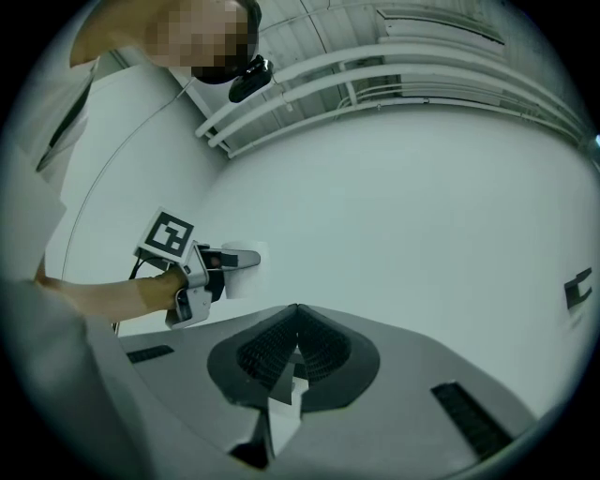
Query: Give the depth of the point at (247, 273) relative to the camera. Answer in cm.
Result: I'd estimate 25 centimeters.
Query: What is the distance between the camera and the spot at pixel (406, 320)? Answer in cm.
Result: 28 centimeters.
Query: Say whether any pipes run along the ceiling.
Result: Yes, there are.
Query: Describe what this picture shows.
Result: A fisheye view from a gripper shows its grey jaws at the bottom, a person with a blurred face at the left holding another gripper-like device with a square marker, and pale walls under a ceiling with white pipes.
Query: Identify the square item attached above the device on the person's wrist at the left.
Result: It is a white panel with a black-and-white square marker printed on it.
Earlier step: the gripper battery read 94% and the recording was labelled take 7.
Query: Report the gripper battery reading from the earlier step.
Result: The gripper battery read 94%.
